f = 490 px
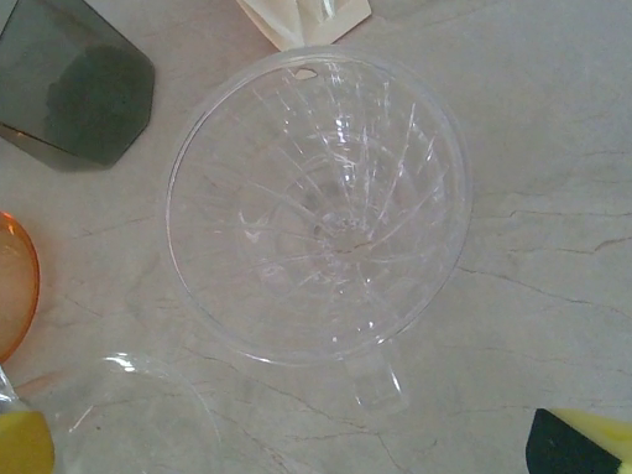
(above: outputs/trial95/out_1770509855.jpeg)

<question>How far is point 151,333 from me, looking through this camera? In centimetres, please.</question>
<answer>25.4</answer>
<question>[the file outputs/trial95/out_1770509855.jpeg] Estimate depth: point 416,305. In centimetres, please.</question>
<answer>14.3</answer>
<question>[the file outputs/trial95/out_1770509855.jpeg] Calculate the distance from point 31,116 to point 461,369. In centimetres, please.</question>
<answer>23.4</answer>
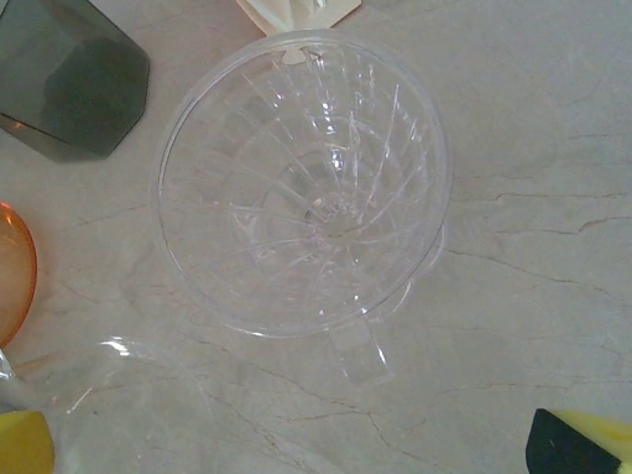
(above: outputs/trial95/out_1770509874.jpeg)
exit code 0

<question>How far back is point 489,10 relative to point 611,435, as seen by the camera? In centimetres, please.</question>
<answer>16.1</answer>
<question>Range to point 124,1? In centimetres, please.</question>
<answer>31.6</answer>
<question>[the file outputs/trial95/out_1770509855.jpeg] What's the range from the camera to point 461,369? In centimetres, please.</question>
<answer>20.9</answer>
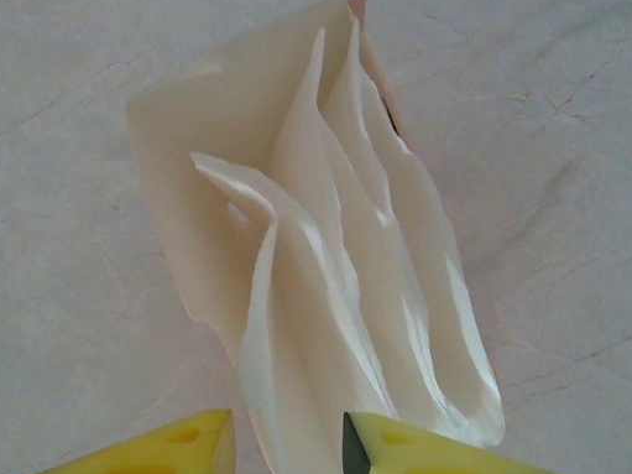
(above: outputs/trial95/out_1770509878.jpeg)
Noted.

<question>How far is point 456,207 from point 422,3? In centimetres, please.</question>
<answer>9.1</answer>
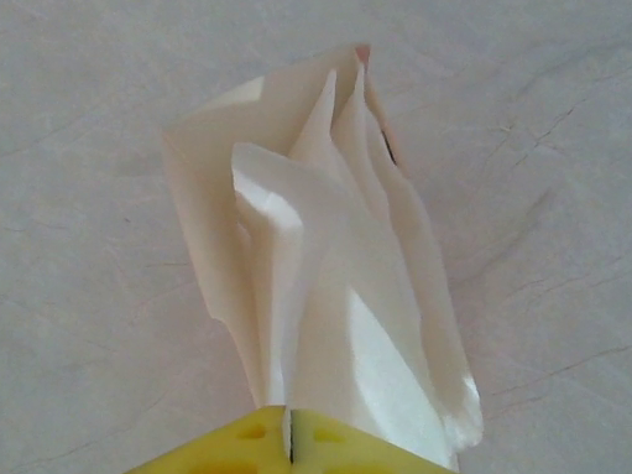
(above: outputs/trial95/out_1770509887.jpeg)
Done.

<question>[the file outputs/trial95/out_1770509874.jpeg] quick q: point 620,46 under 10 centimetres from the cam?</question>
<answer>no</answer>
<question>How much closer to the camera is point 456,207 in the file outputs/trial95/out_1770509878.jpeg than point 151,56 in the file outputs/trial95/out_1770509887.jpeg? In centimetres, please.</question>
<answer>3.7</answer>
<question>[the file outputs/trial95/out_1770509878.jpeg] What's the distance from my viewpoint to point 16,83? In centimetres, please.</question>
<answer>21.8</answer>
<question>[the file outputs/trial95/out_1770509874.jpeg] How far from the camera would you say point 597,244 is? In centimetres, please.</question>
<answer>20.7</answer>
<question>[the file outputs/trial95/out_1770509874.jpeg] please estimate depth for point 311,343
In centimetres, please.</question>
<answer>23.1</answer>
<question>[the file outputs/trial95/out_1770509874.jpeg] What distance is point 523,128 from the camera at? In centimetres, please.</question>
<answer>22.5</answer>
